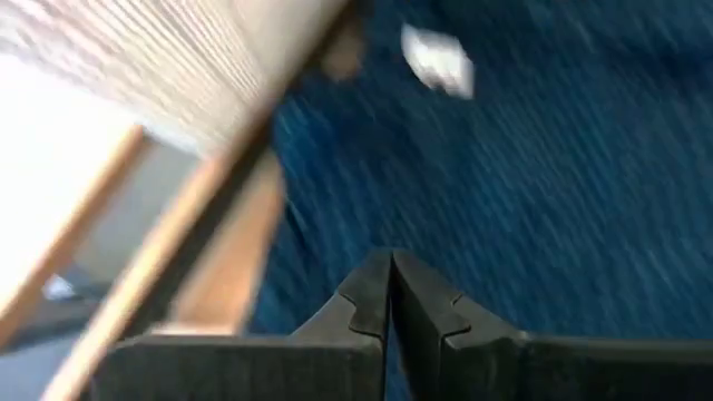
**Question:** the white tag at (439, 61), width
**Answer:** 57 millimetres.

